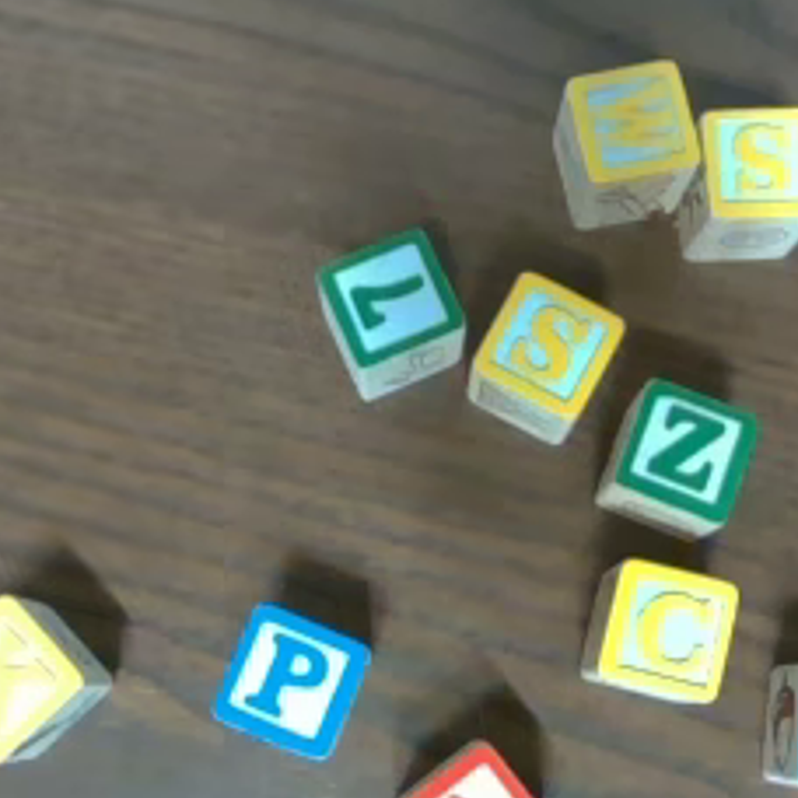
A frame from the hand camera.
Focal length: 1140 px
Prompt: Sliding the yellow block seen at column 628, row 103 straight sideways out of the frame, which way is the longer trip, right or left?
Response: Left

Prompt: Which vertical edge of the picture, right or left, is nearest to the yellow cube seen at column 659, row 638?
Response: Right

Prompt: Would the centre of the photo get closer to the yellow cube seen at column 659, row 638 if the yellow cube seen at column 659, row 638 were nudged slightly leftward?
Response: Yes

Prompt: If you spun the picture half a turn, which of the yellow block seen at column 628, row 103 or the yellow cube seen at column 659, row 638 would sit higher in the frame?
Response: The yellow cube

